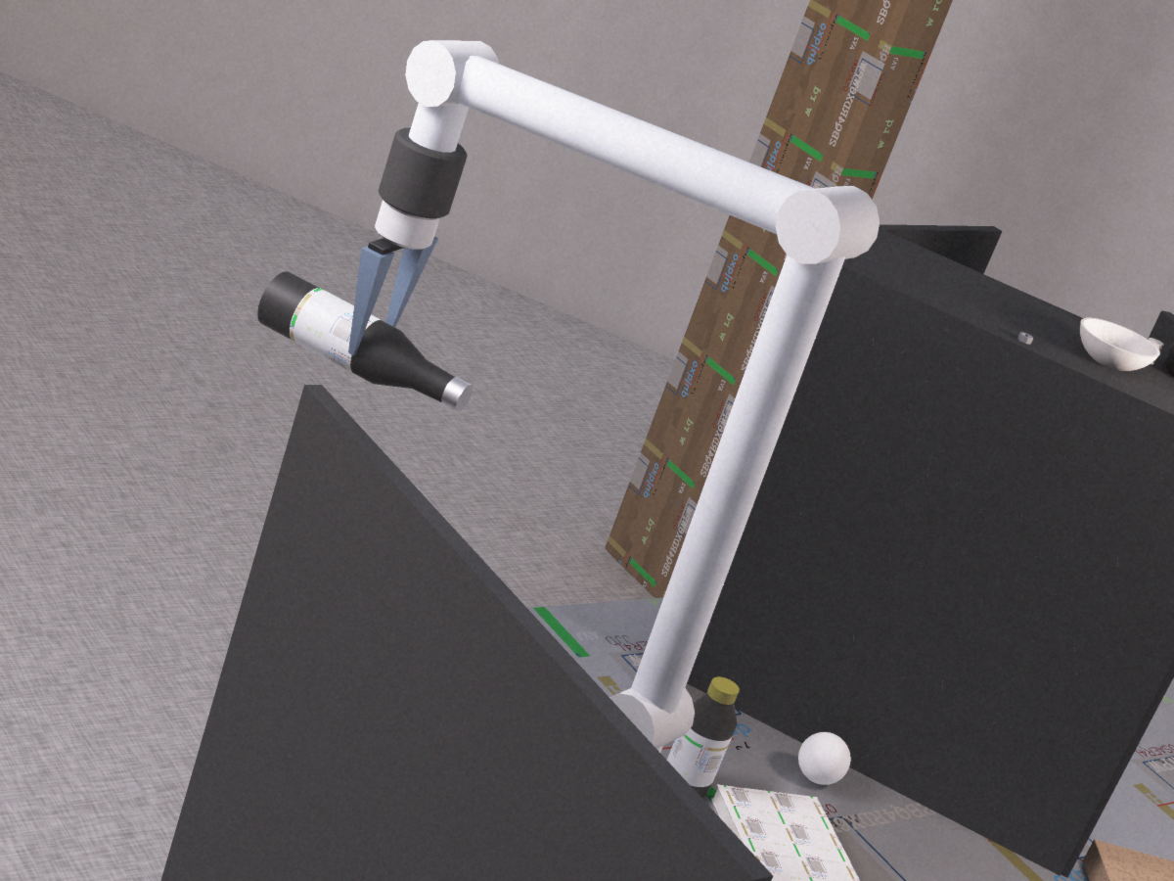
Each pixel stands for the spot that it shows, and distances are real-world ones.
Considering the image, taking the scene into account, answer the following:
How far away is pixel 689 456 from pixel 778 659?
1.726 metres

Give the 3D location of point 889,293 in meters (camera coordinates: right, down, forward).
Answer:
(0.314, -0.153, 2.036)

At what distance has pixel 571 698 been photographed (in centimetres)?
161.7

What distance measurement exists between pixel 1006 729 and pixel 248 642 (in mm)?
816

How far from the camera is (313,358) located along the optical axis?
4509mm

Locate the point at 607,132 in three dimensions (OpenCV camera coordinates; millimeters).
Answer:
(18, -270, 1723)

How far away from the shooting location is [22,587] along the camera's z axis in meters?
3.317

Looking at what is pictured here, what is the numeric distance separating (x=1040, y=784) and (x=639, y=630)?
49.8 cm

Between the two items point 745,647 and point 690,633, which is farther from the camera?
point 745,647

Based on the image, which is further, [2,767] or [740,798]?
[2,767]

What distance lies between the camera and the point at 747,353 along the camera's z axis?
377.9cm

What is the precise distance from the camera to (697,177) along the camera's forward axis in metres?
1.673

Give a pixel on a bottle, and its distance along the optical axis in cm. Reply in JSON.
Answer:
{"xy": [375, 350], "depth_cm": 193.0}

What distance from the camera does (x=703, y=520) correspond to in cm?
172.3

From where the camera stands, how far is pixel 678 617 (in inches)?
69.16

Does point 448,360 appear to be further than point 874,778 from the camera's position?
Yes

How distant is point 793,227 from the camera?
161.2 cm

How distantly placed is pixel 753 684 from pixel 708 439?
1670 millimetres
